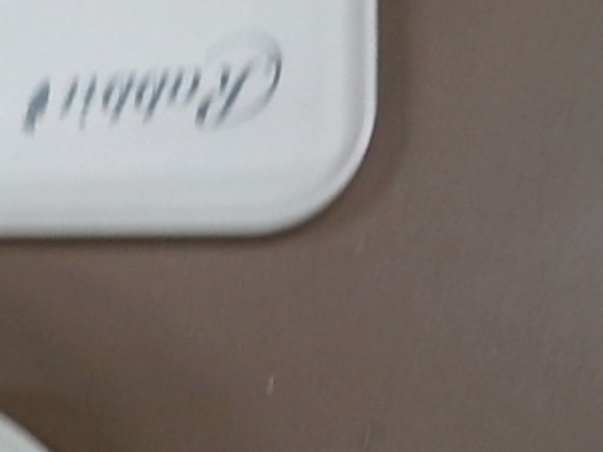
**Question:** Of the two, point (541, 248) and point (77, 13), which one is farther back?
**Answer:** point (77, 13)

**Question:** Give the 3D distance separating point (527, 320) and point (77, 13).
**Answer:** 0.168 m

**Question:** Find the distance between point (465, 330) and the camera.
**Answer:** 0.213 m

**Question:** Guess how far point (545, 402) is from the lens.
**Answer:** 0.206 m

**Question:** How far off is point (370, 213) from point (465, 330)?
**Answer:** 0.041 m

